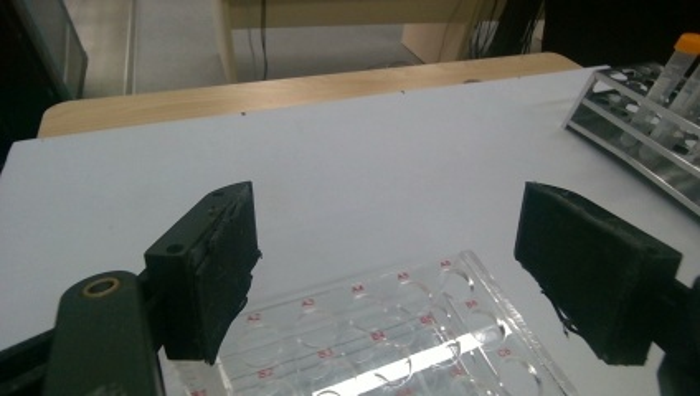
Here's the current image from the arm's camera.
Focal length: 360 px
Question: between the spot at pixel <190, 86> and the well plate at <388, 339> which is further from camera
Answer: The spot at pixel <190, 86>.

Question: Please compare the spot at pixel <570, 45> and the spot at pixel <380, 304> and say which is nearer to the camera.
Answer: The spot at pixel <380, 304>.

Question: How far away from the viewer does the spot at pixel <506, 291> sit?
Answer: 10.3 in.

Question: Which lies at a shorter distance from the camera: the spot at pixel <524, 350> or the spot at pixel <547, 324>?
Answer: The spot at pixel <524, 350>.

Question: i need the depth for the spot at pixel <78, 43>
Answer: 61.5 in.

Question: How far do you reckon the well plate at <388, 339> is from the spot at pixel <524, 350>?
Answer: 2.4 in.

